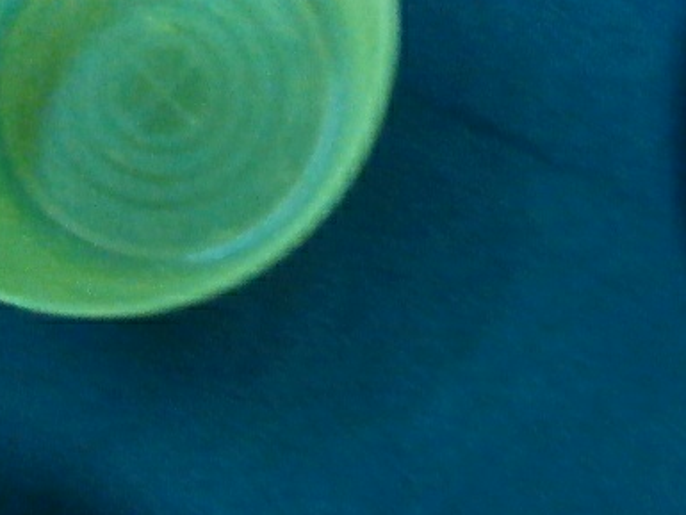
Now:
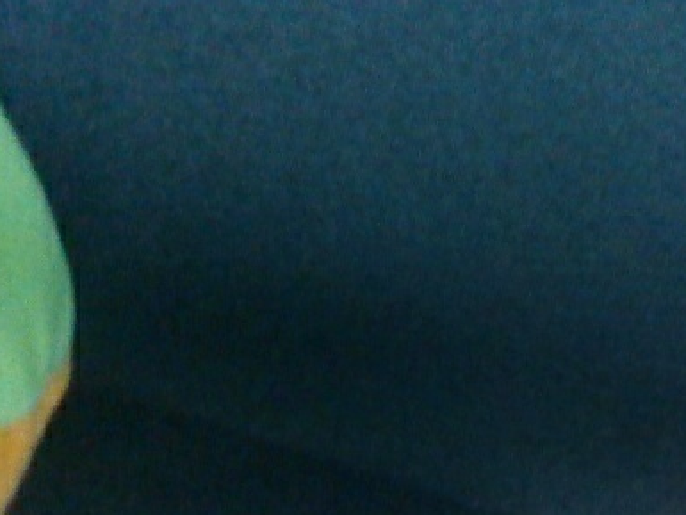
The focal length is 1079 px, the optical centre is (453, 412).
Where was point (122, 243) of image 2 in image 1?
out of view
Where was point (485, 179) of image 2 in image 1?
out of view
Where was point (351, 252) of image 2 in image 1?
out of view
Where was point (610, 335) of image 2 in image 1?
out of view
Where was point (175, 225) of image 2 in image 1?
out of view
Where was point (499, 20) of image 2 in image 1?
out of view
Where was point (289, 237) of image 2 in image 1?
out of view
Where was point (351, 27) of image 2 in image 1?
out of view
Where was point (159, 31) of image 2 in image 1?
out of view
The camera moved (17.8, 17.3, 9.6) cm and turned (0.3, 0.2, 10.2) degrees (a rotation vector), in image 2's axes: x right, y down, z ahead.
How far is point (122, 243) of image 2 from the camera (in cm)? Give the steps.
In image 1: out of view, so can't triangulate
Estimated depth: about 16.9 cm
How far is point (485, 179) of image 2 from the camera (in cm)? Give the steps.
In image 1: out of view, so can't triangulate
Estimated depth: about 16.7 cm
